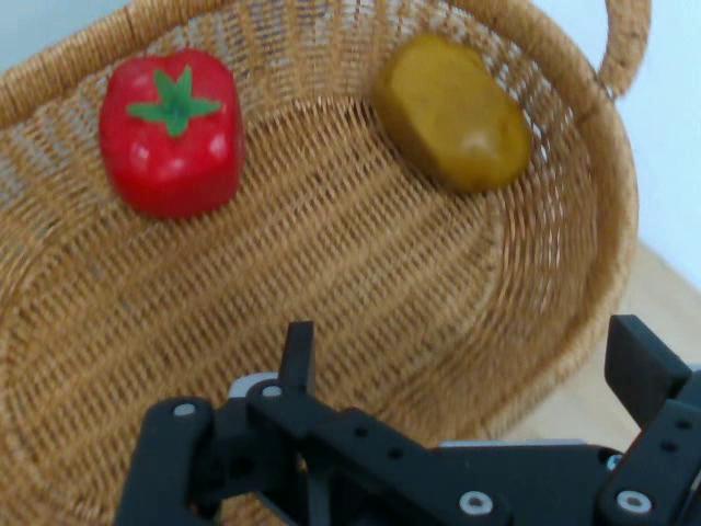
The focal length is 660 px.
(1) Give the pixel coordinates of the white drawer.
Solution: white drawer not visible
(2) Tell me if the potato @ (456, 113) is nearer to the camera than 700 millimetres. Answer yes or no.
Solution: yes
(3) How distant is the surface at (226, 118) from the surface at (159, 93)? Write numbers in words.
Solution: thirty-two millimetres
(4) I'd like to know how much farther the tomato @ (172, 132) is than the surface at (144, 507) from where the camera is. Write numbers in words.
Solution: two hundred three millimetres
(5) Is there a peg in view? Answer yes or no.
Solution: no
